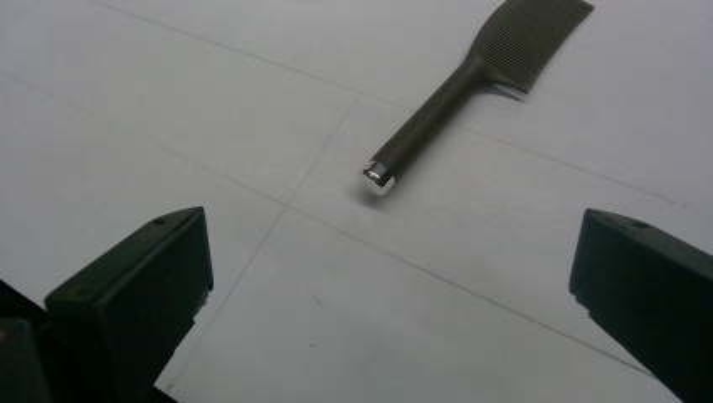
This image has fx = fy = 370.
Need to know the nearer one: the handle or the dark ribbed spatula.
handle
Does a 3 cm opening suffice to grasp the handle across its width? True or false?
True.
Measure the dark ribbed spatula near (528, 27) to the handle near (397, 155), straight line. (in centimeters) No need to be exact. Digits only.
14
